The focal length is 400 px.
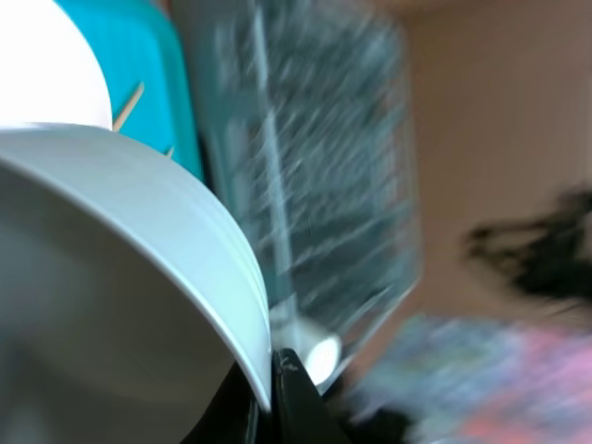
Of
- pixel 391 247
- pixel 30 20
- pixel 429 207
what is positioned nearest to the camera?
pixel 30 20

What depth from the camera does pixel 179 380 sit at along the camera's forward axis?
13.5cm

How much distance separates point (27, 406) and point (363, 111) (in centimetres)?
74.5

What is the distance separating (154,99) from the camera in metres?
0.393

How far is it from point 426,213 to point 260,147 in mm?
729

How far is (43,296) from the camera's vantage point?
0.433 ft

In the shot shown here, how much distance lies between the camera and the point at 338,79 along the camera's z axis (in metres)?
0.688

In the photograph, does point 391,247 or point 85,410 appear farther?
point 391,247

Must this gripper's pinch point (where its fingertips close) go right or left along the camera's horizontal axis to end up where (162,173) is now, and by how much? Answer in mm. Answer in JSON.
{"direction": "left", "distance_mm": 23}

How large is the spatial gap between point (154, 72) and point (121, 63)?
0.132 feet

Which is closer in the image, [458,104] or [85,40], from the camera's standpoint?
[85,40]

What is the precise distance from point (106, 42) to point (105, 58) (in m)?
0.015

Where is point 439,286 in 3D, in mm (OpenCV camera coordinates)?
(374, 170, 1075)

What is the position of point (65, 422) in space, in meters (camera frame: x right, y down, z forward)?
(-0.077, 0.067, 0.128)

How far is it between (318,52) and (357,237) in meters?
0.345

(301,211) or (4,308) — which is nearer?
(4,308)

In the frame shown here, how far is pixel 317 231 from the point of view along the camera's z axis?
2.165 feet

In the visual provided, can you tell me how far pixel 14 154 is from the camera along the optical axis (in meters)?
0.060

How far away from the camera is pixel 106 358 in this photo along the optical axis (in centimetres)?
13.8

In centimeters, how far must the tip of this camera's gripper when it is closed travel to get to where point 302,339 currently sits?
39.1

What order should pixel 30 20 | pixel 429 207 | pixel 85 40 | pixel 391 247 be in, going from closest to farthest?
1. pixel 30 20
2. pixel 85 40
3. pixel 391 247
4. pixel 429 207

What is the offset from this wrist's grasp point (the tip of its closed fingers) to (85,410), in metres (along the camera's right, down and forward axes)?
(-0.065, 0.031, 0.037)

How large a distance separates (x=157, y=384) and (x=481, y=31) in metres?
0.995

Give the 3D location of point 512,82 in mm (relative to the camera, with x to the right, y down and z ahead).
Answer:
(466, -303, 894)

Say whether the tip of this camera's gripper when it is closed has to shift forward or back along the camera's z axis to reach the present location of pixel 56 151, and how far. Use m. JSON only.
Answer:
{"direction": "back", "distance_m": 0.026}

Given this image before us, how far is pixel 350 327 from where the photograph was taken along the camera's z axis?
65.5cm

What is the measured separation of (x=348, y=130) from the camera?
739 millimetres
